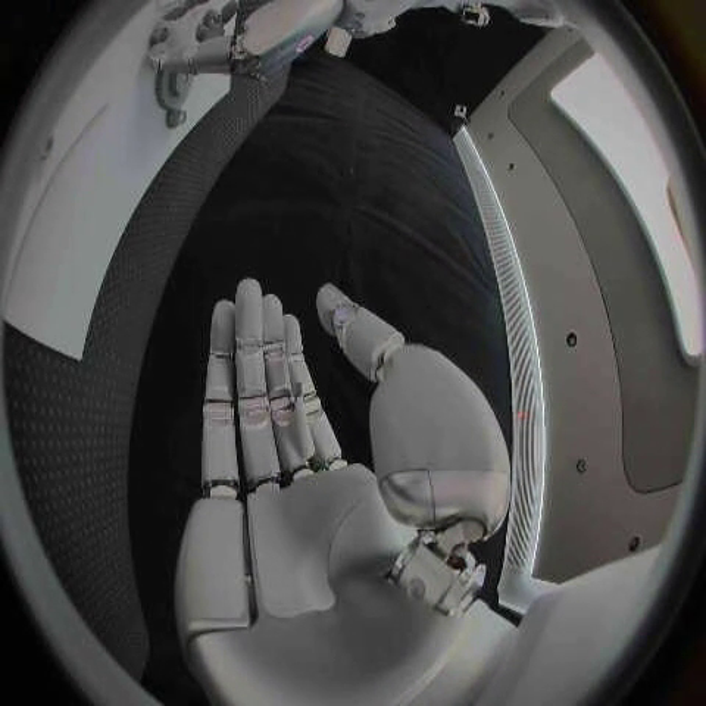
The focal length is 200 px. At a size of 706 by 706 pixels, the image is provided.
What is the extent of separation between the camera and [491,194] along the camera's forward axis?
182.1 centimetres

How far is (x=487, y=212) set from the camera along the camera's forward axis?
189.4 centimetres

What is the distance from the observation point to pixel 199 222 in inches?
10.44

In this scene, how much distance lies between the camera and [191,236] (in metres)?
0.256

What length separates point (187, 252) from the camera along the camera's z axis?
249 mm

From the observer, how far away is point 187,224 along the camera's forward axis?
0.241m

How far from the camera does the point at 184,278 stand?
0.244 meters

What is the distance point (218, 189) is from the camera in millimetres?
293
